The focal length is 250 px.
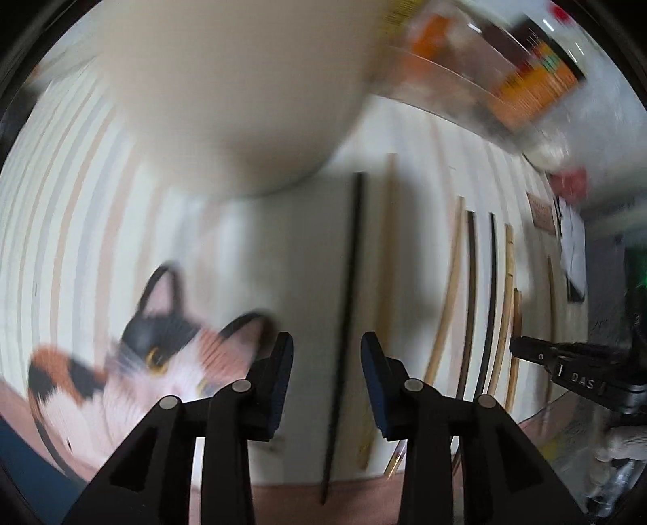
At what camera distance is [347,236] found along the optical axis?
17.3 centimetres

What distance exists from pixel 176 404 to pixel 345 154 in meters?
0.195

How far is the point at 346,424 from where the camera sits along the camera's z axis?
15.3 centimetres

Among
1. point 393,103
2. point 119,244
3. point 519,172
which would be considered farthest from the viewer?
point 519,172

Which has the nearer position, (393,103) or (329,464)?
(329,464)

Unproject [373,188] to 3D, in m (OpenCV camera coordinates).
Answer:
(0.038, -0.066, 0.184)

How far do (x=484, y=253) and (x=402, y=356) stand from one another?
128mm

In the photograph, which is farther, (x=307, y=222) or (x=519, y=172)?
(x=519, y=172)

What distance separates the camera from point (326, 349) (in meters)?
0.159

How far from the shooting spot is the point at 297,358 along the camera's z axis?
15.4 centimetres

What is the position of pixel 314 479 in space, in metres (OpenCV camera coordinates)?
(-0.008, 0.160, 0.141)

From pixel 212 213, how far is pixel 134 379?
0.441 feet

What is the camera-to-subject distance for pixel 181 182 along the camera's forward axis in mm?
153

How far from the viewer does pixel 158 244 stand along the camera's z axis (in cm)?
14.4

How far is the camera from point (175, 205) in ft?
0.494

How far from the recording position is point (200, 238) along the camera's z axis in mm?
152

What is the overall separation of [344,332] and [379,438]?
0.093 m

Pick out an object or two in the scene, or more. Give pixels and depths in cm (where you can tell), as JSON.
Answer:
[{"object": "big beige pot", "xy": [225, 100]}, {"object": "black chopstick", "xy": [348, 282], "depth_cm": 16.9}]
